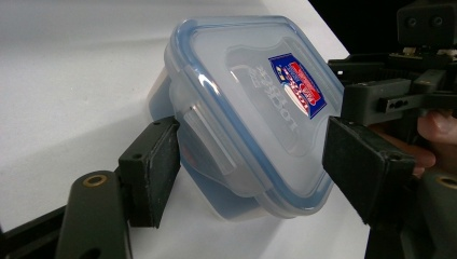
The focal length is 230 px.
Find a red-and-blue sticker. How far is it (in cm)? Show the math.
Pixel: (300, 86)
Edges: (280, 56), (317, 112)
Size in pixels = √((317 − 280)² + (112 − 56)²) = 67 px
Actual size ≈ 3.7 cm
Distance = focal length × actual size ÷ size in pixels = 230 × 3.7 ÷ 67 = 12.7 cm
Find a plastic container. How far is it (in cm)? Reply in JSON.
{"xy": [255, 87], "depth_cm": 10.4}
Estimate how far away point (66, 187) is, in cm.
9.2
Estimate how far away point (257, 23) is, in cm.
13.0
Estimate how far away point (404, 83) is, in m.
0.131
